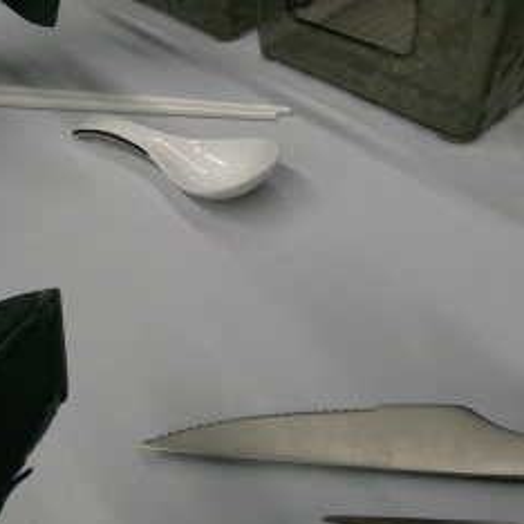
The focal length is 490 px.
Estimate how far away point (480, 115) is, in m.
0.216
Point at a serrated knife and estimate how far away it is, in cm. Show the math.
Pixel: (379, 440)
Edge pixels: (372, 469), (375, 408)
Size in the image = √((375 − 372)² + (469 − 408)²) = 61 px
Physical size ≈ 1.8 cm
Distance from the camera = focal length × physical size / size in the image = 490 × 1.8 / 61 = 14.5 cm
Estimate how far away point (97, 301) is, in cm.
19.2
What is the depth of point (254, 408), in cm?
15.5
